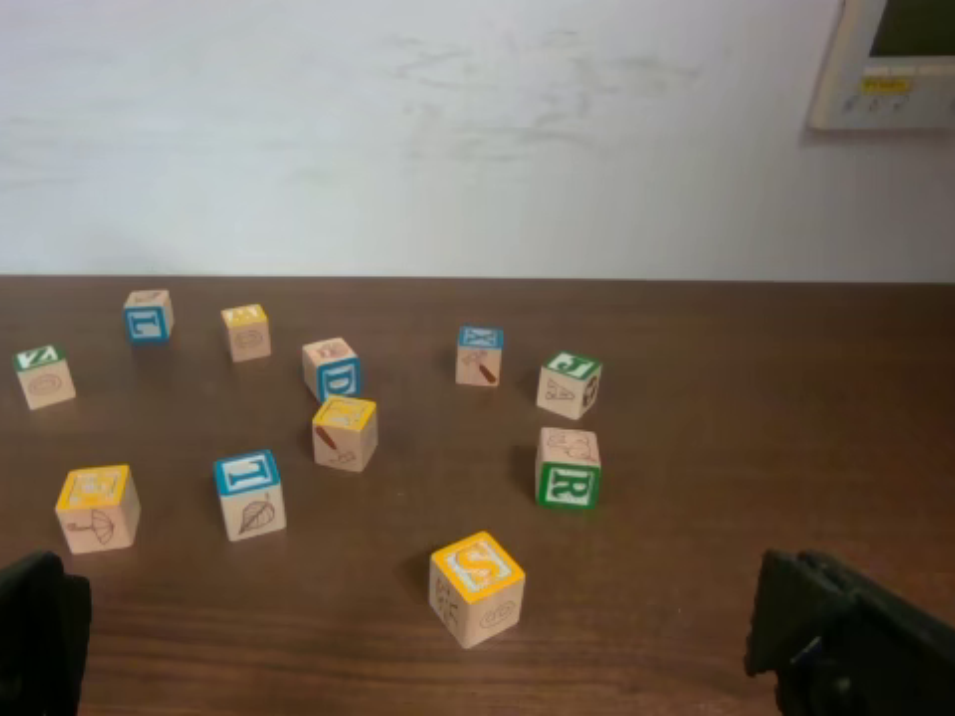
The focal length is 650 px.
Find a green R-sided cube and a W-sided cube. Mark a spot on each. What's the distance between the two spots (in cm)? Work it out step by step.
Green R-sided cube: at (566, 478), depth ≈ 33.7 cm
W-sided cube: at (572, 370), depth ≈ 41.0 cm
Offset across the image ≈ 5.9 cm
Depth offset = 41.0 − 33.7 = 7.3 cm
Straight-line distance = √(offset across the image² + depth offset²) = √(5.9² + 7.3²) = 9.4 cm
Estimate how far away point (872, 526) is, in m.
0.33
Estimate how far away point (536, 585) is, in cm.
30.1
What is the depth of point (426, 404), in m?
0.43
